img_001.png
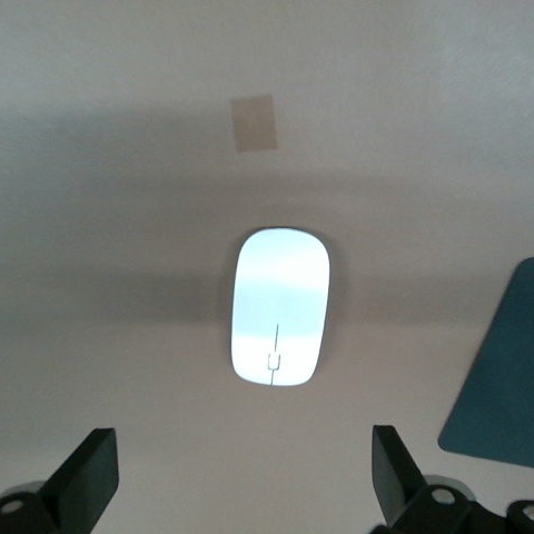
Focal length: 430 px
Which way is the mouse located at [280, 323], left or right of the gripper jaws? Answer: right
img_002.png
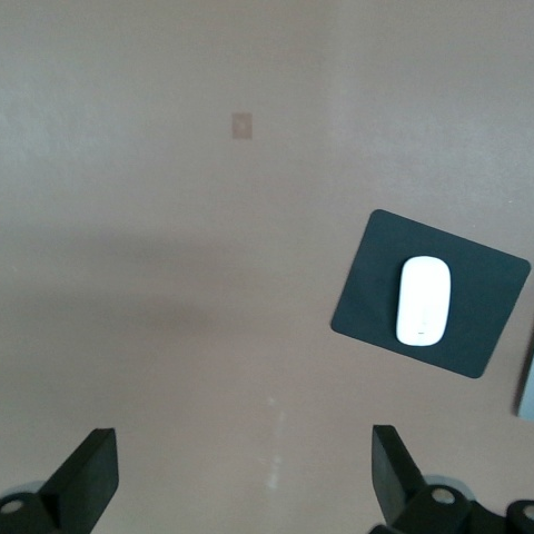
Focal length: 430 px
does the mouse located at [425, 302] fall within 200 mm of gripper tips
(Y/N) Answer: N
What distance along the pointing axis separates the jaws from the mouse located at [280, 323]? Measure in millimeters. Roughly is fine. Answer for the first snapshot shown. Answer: 115
